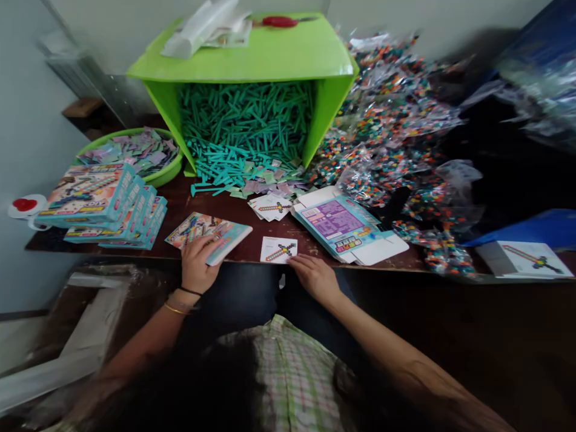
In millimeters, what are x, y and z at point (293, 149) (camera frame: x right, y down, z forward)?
(12, -312, 706)

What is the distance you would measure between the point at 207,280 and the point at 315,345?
274mm

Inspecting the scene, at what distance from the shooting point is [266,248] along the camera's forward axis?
505 mm

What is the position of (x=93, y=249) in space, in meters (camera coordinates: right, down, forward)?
(-0.545, 0.129, 0.415)

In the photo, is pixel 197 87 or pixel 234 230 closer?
pixel 234 230

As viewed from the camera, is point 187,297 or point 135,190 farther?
point 135,190

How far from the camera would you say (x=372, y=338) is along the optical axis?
0.387 m

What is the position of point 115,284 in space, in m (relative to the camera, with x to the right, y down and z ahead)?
(-0.635, 0.345, 0.564)

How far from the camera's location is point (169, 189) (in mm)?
576

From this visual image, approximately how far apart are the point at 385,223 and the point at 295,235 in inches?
8.79

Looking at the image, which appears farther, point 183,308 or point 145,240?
point 145,240

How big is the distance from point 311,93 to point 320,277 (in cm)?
70.7

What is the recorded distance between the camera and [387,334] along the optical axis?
0.388 meters

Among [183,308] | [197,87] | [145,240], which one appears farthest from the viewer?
[197,87]

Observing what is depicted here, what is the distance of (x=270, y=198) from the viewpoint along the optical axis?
0.590m

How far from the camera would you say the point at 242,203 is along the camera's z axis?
0.576 metres

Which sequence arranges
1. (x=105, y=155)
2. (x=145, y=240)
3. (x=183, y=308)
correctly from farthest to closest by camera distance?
(x=105, y=155) > (x=145, y=240) > (x=183, y=308)

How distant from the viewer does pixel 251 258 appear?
0.482 metres

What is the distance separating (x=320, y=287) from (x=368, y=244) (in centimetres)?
19.4

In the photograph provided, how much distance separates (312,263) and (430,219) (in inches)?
15.85

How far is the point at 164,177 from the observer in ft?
1.645

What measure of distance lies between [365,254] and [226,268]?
34.0 cm

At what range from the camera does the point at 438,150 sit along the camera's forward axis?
0.698 meters
